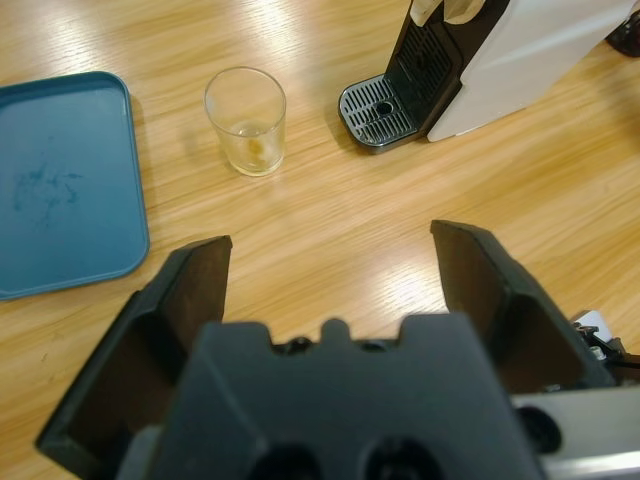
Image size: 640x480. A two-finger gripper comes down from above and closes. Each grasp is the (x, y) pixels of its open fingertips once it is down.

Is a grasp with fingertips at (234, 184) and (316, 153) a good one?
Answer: No

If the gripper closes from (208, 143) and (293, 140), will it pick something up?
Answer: Yes

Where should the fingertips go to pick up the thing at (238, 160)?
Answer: [[201, 121], [293, 110]]

